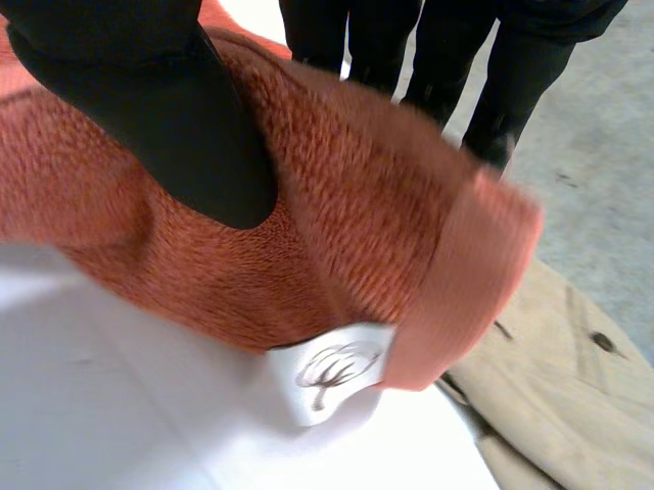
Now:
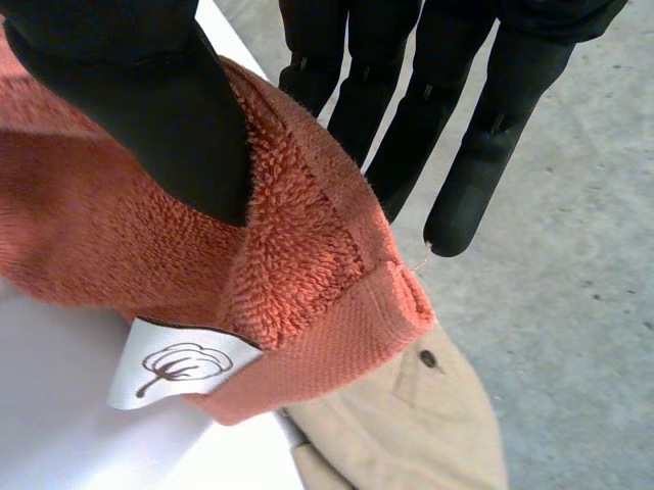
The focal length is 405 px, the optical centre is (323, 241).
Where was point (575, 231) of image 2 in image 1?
out of view
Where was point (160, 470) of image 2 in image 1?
[359, 458]
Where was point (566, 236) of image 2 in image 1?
out of view
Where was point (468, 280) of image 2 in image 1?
[606, 262]
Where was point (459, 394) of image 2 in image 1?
[653, 382]
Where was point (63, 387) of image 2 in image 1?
[260, 368]
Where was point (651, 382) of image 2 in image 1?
out of view
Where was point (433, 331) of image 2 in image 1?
[597, 313]
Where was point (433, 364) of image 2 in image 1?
[611, 349]
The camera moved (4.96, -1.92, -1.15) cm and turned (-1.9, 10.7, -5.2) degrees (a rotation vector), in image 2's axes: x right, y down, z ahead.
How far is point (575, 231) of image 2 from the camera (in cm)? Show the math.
Match in image 1: out of view, so can't triangulate
Depth ≈ 53.1 cm
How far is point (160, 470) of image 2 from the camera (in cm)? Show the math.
Match in image 1: (359, 458)
Lens distortion: small
Without the rotation = (359, 458) rotated by (1.9, -10.7, 5.2) degrees = (264, 441)
Parallax in x = 264 − 160 = 104 px
Pixels from centre = 264 − 323 = -59 px
Depth = (focal length × move right − pixels from centre × move ahead) / parallax = (405 × 4.96 − (-59) × (-1.15)) / 104 = (2008.8 − 67.85) / 104 = 1940.95 / 104 = 18.7 cm
